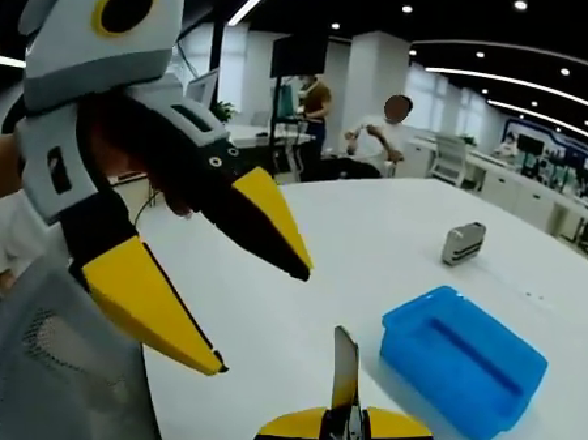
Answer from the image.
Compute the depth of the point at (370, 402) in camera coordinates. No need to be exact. Approx. 21 centimeters
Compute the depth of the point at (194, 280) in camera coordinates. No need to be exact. Approx. 38 centimeters
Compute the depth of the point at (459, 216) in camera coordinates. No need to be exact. Approx. 69 centimeters
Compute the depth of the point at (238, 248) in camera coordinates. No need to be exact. Approx. 47 centimeters
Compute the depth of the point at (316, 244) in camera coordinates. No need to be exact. Approx. 49 centimeters
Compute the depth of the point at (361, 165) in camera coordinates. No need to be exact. Approx. 212 centimeters
